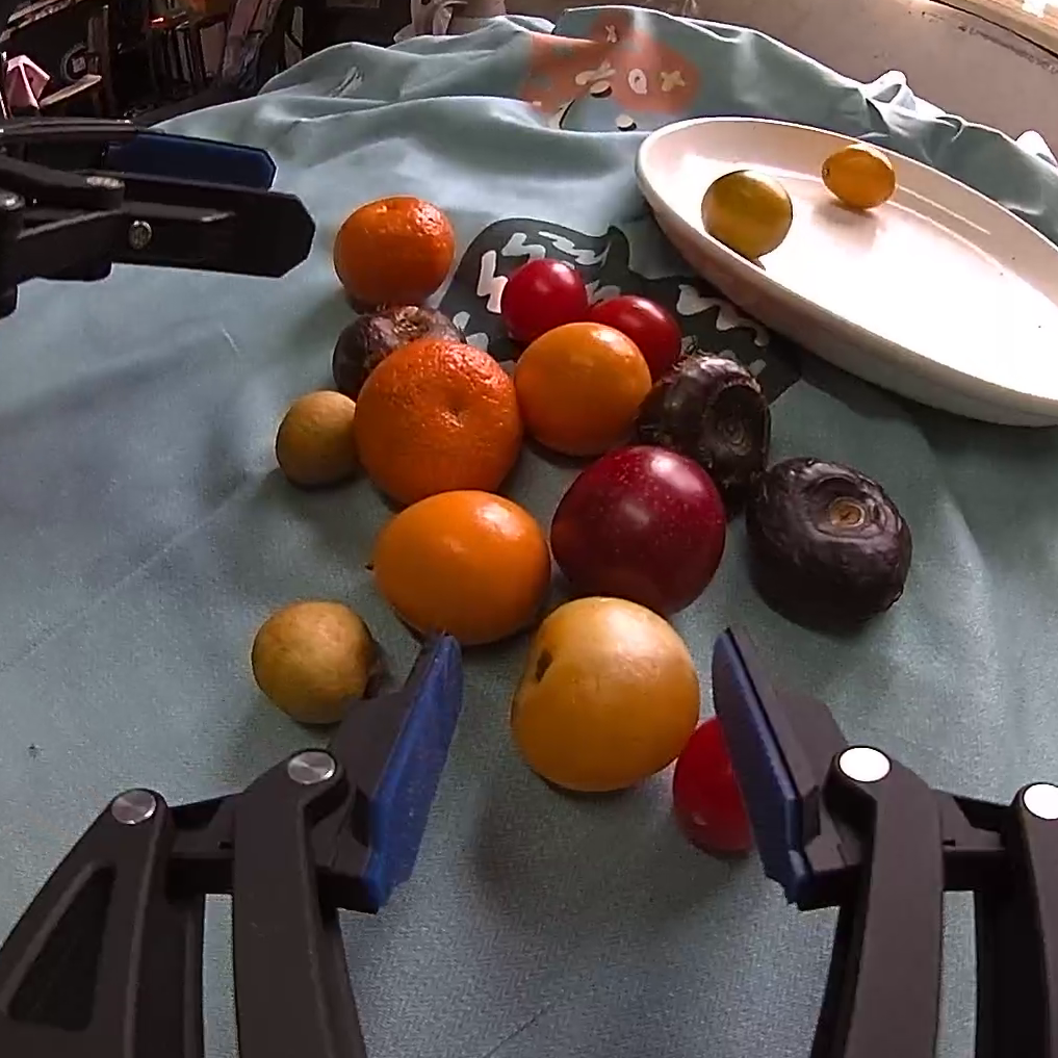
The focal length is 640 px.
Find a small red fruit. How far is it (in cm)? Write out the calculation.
Pixel: (544, 293)
Edge pixels: (501, 313), (582, 279)
Span in pixels = √((582 − 501)² + (313 − 279)²) = 88 px
Actual span ≈ 3.0 cm
Depth = focal length × actual span ÷ span in pixels = 640 × 3.0 ÷ 88 = 21.8 cm
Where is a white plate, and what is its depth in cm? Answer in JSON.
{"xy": [937, 293], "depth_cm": 26.6}
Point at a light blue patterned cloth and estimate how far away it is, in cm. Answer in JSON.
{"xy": [573, 965], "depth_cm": 9.8}
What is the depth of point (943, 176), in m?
0.324
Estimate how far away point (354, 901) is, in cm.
6.0
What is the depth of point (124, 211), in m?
0.086
